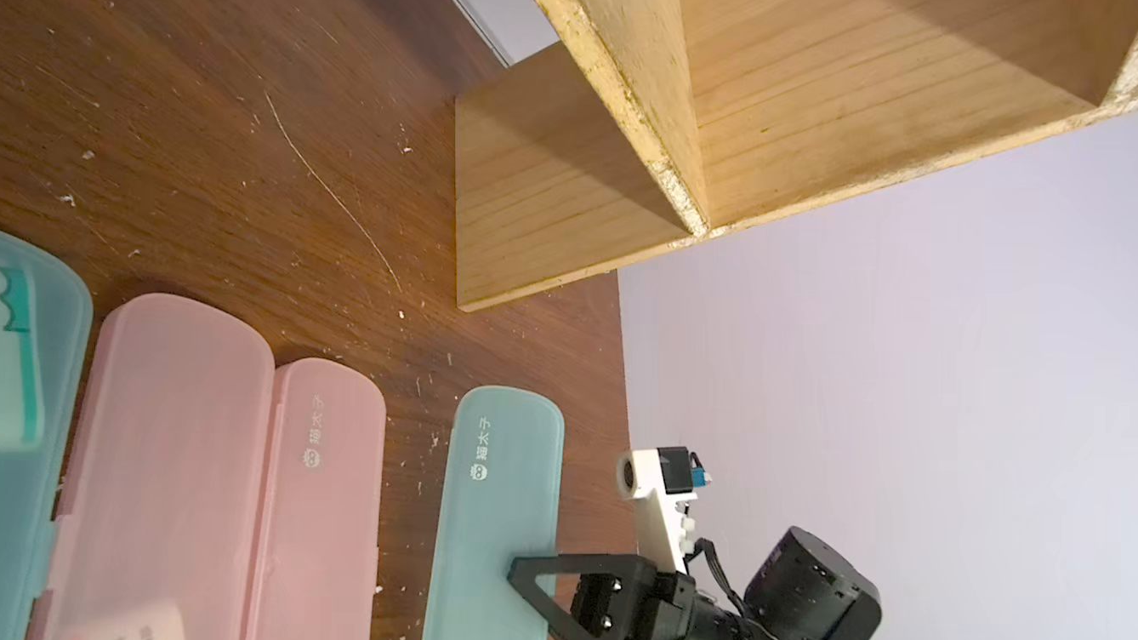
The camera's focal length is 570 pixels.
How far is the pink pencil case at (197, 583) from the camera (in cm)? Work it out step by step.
Physical span ~ 15.9 cm
Edge pixels: (53, 553), (369, 620)
Apparent span = sqrt((369 - 53)**2 + (620 - 553)**2) = 323 px
Distance = focal length * physical span / apparent span = 570 * 15.9 / 323 = 28.1 cm
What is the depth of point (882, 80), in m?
0.35
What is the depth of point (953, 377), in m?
0.66
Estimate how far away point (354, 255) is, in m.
0.40
